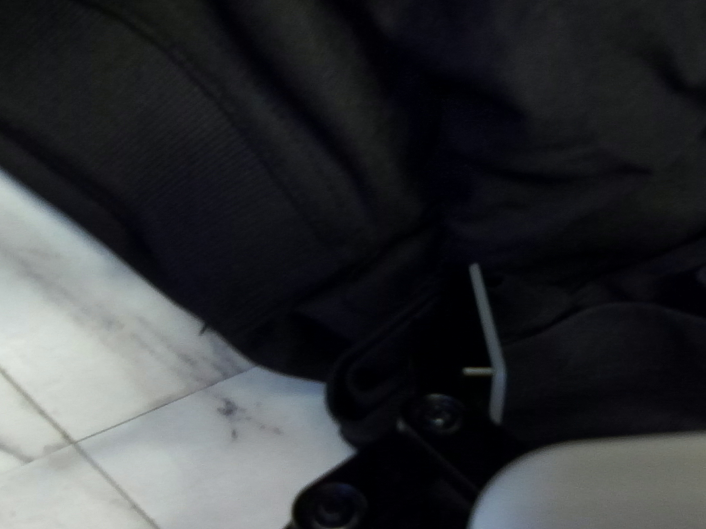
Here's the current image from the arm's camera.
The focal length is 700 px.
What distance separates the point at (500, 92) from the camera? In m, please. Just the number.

0.114

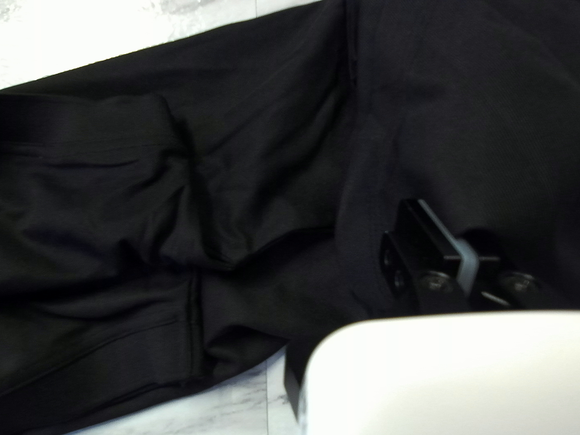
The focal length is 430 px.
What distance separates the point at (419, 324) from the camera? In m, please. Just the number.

0.078

